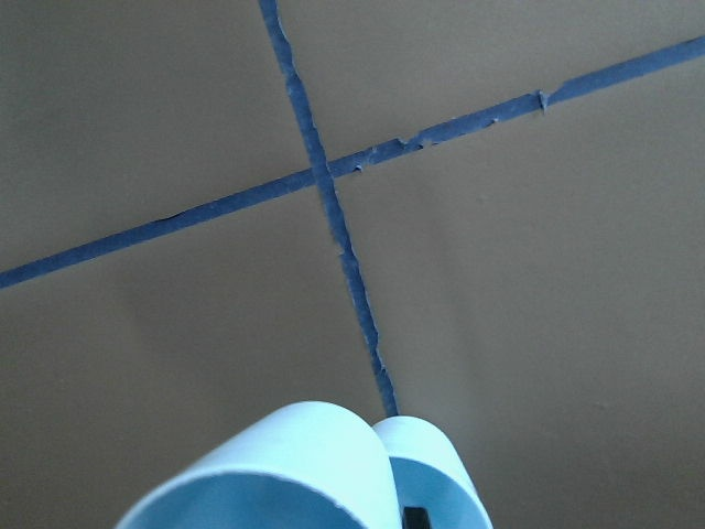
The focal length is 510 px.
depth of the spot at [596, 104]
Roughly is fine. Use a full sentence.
The distance from the camera to the spot at [596, 104] is 27 centimetres.

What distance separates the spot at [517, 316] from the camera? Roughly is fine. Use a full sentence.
Looking through the camera, the spot at [517, 316] is about 28 centimetres away.

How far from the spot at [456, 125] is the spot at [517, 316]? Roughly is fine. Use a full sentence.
Taking depth into account, the spot at [517, 316] and the spot at [456, 125] are 11 centimetres apart.

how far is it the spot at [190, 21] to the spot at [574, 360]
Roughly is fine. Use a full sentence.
The Euclidean distance from the spot at [190, 21] to the spot at [574, 360] measures 29 centimetres.

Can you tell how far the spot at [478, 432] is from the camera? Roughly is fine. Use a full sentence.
From the viewpoint of this photo, the spot at [478, 432] is 28 centimetres away.

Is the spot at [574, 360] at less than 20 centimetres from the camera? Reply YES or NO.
NO

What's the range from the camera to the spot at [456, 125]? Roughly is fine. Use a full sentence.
Relative to the camera, the spot at [456, 125] sits at a depth of 28 centimetres.

